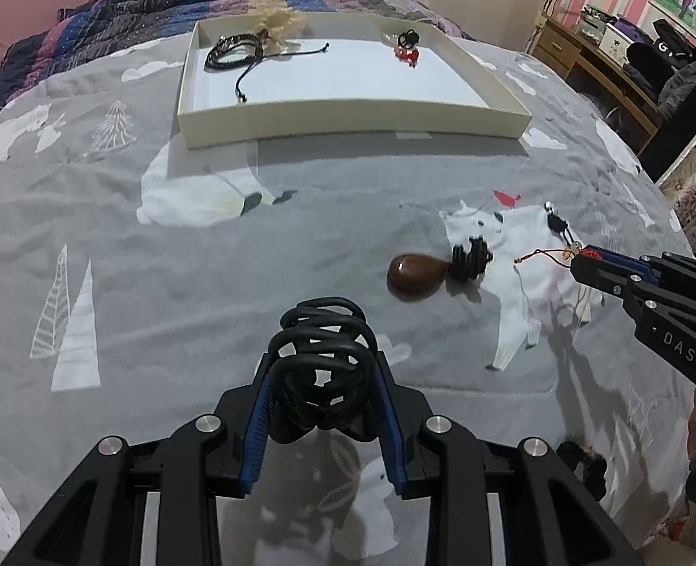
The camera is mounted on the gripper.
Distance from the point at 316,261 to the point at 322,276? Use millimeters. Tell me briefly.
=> Around 11 mm.
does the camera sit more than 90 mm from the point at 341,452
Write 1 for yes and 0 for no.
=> 1
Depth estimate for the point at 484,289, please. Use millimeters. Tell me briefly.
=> 198 mm from the camera.
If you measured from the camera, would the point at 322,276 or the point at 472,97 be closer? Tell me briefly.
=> the point at 322,276
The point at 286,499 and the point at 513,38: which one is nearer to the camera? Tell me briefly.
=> The point at 286,499 is in front.
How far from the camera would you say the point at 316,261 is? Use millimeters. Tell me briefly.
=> 188 mm or so.
